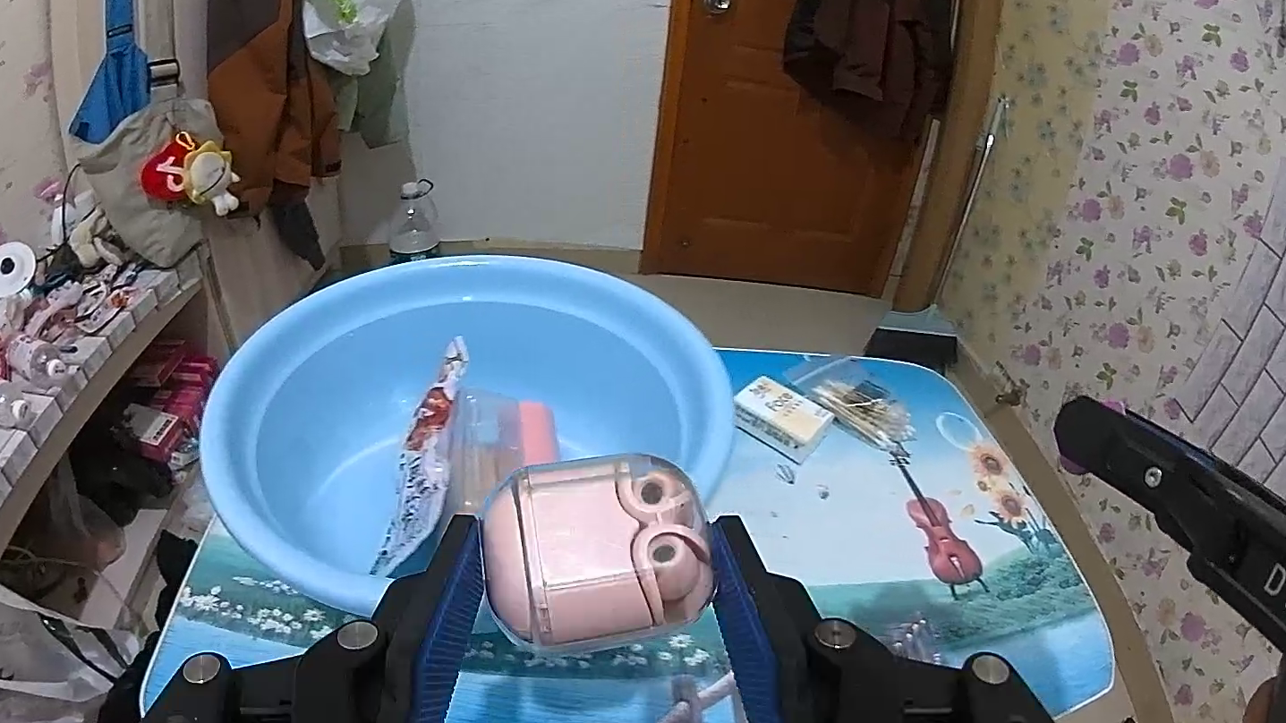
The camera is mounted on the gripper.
Which object has the greater depth, the pink toy at [599, 555] or the table at [1001, 640]?
the table

Please tell me the depth of the blue tub at [259, 407] as seen from the camera. In cm, please. Round it. Write numbers in words.
twenty-five centimetres

is the pink toy at [599, 555] thinner than 8 centimetres across
yes

How far off is the blue tub at [259, 407] from the shiny snack packet at [424, 461] (cm)? Round it. Write numbers in words.
nine centimetres

